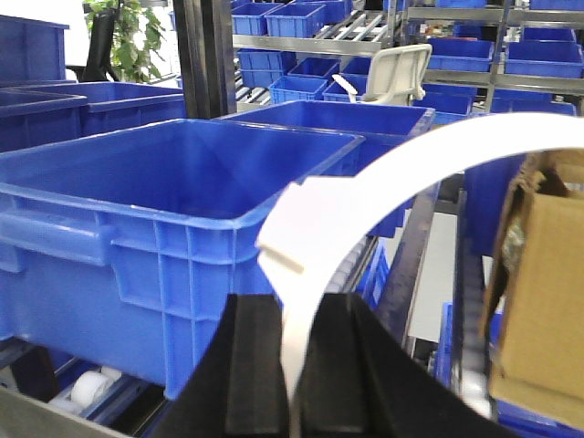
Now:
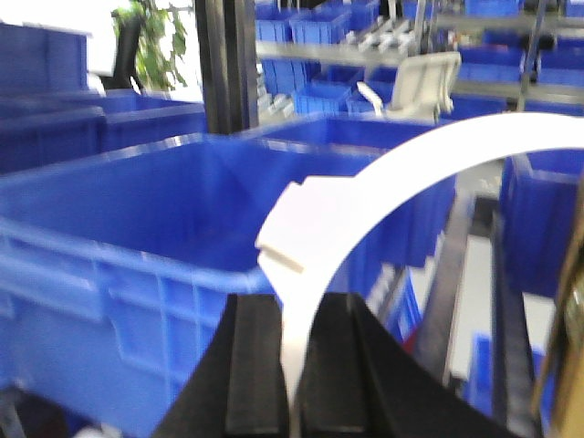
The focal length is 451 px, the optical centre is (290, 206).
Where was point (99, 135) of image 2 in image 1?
[83, 122]
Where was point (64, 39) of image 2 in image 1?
[41, 32]
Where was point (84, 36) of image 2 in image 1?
[62, 28]
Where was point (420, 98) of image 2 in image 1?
[393, 87]
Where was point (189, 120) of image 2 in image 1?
[169, 108]
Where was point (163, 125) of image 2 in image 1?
[144, 112]
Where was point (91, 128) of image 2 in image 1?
[75, 115]
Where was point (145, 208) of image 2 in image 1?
[131, 186]
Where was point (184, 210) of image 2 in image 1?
[168, 189]
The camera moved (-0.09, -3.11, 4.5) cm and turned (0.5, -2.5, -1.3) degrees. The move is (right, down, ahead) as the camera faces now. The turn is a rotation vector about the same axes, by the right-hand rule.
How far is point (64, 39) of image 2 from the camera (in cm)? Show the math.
In image 1: (41, 32)
Lens distortion: small
Corrected for the turn = (41, 32) rotated by (-0.5, 2.5, 1.3) degrees = (71, 35)
Shift in x = 71 - 64 = 7 px, too small to triangulate
Estimated depth ≈ 120.7 cm
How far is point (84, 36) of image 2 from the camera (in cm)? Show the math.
In image 1: (62, 28)
Lens distortion: small
Corrected for the turn = (62, 28) rotated by (-0.5, 2.5, 1.3) degrees = (91, 31)
Shift in x = 91 - 84 = 7 px, too small to triangulate
Estimated depth ≈ 124.5 cm
